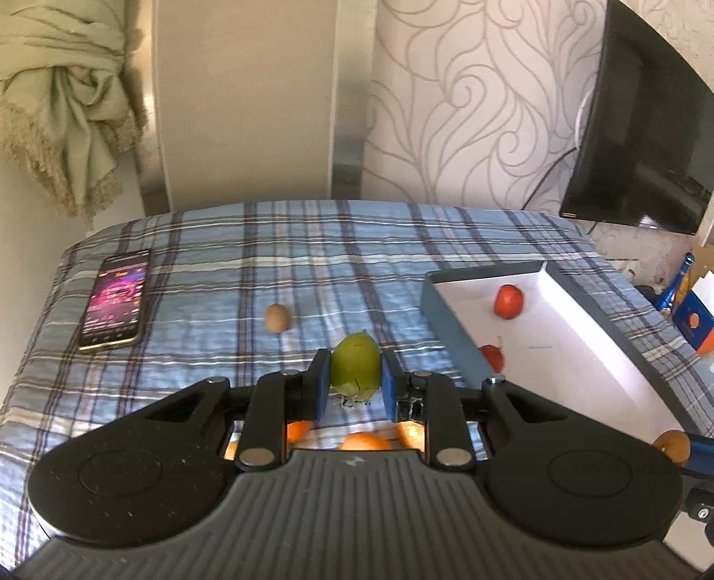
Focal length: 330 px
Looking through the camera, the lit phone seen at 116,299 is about 11 in away.
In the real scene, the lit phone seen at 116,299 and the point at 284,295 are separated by 7 in, point to point.
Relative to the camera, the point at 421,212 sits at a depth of 19 in.
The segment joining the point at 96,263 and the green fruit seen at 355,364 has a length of 16 in.
